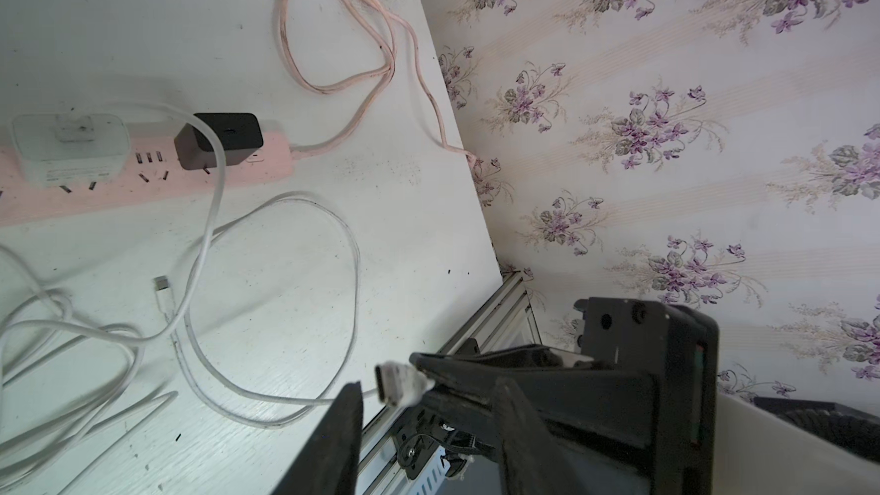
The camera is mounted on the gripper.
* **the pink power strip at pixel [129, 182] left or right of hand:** left
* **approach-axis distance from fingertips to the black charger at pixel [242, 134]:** 19.9 centimeters
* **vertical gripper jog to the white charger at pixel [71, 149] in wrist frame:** 3.0 centimeters up
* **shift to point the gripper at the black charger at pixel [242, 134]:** 14.9 centimeters to the left, then 1.6 centimeters up
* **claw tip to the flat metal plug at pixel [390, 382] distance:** 1.6 centimeters
